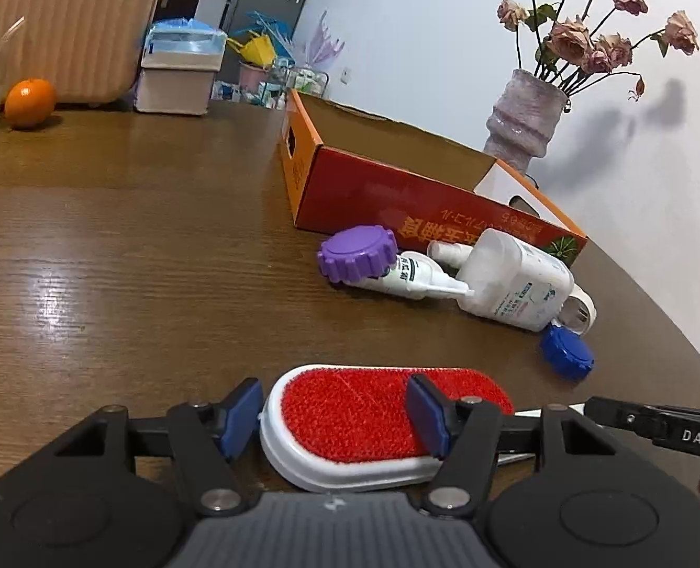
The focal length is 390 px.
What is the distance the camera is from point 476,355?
0.863 ft

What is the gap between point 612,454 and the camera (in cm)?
6.9

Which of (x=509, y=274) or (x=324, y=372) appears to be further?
(x=509, y=274)

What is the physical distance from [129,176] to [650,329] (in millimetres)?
698

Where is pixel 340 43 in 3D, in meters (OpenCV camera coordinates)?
(-0.046, -1.352, 1.896)

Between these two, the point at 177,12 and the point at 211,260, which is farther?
the point at 177,12

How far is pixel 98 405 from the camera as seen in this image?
138 millimetres

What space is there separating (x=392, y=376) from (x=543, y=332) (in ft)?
0.748

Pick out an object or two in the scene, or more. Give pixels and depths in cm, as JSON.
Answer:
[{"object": "lint brush", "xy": [379, 427], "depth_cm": 14.0}, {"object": "orange", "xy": [30, 102], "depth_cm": 28.1}, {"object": "desk", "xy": [102, 255], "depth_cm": 20.8}, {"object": "ribbed purple cap", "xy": [357, 255], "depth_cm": 24.8}]

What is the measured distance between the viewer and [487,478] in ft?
0.215

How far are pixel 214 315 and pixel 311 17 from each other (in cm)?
282.7

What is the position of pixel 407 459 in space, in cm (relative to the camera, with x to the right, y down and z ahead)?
(2.1, 6.4, 13.2)

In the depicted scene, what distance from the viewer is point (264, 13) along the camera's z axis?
2398 mm

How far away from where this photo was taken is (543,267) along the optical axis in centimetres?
27.4

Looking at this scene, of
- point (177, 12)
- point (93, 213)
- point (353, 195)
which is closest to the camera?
point (93, 213)

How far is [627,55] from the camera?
0.480 meters

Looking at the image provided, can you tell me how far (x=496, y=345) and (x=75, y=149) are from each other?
42.1 cm

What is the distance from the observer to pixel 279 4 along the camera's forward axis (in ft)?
7.836
